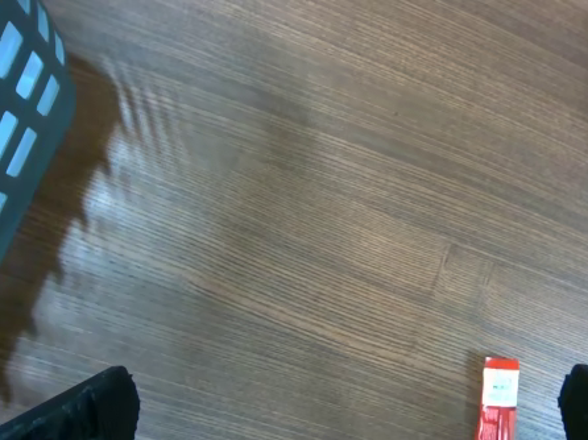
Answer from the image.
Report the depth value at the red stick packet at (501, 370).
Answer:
About 0.310 meters
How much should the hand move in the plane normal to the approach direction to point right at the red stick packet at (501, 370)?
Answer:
0.110 meters right / 0.151 meters down
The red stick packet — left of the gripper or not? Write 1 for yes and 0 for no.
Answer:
0
